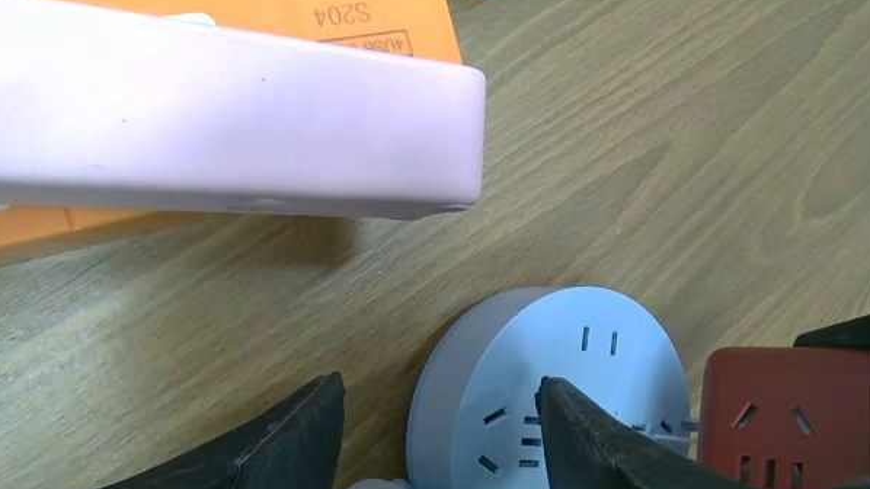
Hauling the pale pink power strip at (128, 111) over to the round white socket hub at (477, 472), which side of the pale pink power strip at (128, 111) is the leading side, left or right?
right

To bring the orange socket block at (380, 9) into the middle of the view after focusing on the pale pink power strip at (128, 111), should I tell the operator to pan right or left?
right

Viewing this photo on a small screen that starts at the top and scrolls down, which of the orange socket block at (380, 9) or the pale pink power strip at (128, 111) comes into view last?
the pale pink power strip

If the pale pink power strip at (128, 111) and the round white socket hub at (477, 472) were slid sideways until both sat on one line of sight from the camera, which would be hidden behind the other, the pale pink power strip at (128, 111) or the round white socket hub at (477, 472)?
the round white socket hub

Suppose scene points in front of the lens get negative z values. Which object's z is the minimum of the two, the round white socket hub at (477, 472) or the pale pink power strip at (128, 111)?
the round white socket hub

